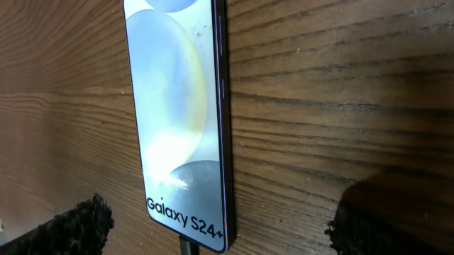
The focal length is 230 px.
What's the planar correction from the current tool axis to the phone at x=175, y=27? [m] Left by 0.03 m, up by 0.07 m
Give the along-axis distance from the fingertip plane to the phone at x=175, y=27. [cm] About 6 cm
